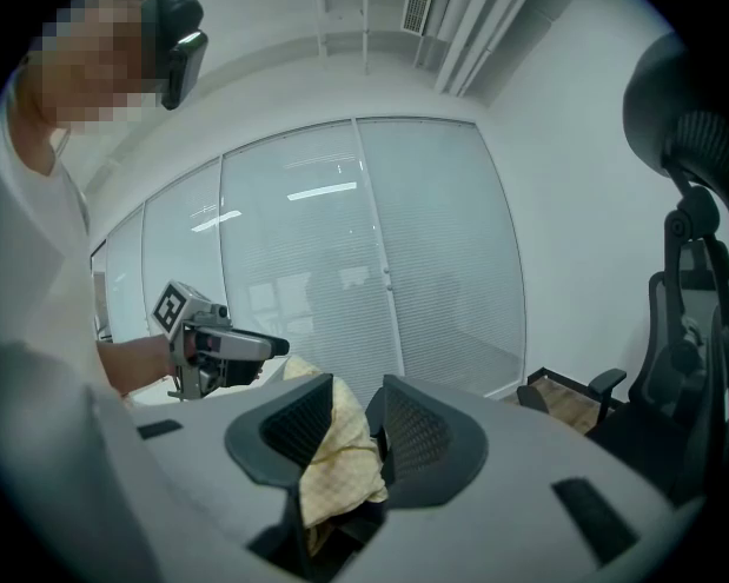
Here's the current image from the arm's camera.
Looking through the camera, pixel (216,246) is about 104.8 cm away.
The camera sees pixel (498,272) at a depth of 112.3 cm.
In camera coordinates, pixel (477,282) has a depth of 111.9 cm.
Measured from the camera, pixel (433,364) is 112.1 cm away.
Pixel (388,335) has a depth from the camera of 110.4 cm.
